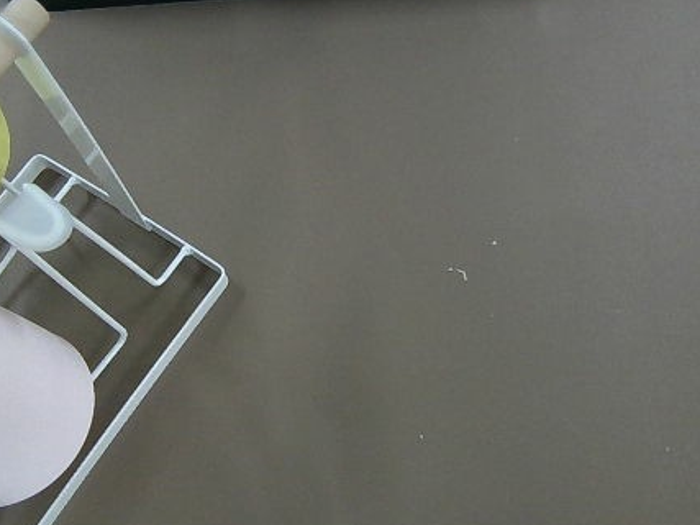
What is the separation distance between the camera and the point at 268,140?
1.469 feet

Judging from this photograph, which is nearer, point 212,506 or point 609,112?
point 212,506

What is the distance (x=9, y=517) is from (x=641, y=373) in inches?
13.01

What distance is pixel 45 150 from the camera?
44.3cm

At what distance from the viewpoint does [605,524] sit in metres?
0.376

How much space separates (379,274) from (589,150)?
0.478ft

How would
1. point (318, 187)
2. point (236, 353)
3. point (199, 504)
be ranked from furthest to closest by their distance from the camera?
point (318, 187), point (236, 353), point (199, 504)

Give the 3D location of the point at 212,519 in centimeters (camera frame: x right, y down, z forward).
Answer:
(-6.8, 12.7, 37.3)

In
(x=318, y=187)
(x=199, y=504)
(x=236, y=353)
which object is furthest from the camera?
(x=318, y=187)

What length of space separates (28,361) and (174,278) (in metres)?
0.148

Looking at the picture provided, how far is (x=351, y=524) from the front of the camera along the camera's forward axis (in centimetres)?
37.4

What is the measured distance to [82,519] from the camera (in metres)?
0.372

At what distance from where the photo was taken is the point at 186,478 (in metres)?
0.380

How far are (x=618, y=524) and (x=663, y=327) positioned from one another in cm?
10.7

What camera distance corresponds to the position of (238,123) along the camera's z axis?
1.481 feet

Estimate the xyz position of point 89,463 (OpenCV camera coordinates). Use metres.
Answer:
(-0.130, 0.100, 0.377)

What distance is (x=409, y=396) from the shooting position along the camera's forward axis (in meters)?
0.396

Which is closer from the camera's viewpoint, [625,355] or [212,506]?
[212,506]

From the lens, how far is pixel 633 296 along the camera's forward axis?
41.8 cm

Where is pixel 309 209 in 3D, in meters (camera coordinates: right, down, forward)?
(-0.023, -0.030, 0.433)

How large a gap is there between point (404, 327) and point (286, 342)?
0.064 meters

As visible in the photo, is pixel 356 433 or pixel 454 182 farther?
pixel 454 182

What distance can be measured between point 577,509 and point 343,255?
178mm
